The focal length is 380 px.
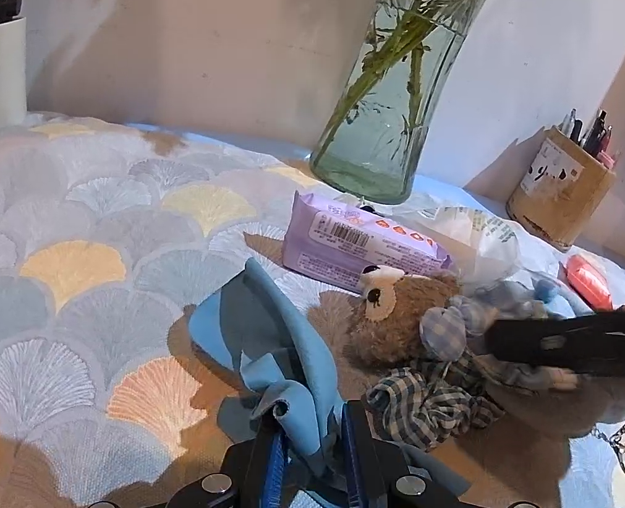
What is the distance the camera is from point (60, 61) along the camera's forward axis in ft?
0.873

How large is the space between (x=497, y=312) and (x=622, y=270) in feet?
1.663

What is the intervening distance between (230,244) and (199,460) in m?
0.120

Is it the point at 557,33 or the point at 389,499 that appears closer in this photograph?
the point at 389,499

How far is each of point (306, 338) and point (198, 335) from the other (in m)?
0.049

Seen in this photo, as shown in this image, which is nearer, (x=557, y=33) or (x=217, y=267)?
(x=217, y=267)

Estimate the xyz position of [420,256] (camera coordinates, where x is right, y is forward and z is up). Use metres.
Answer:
(0.054, 0.186, 0.000)

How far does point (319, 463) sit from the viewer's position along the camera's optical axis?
97 mm

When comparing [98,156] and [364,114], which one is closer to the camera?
[98,156]

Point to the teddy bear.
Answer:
(394, 318)

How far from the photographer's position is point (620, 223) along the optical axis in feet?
1.577

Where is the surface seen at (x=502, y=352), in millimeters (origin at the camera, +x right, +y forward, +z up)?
(78, 137, -38)

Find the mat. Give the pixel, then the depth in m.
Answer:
(25,283), 0.142 m

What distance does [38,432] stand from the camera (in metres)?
0.097

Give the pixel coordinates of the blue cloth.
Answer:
(282,358)

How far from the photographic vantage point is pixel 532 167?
14.91 inches

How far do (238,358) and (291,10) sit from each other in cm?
29.5

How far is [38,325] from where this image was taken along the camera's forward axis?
12.9 cm

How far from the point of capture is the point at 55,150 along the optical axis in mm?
212

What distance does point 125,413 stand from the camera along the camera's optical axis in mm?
116
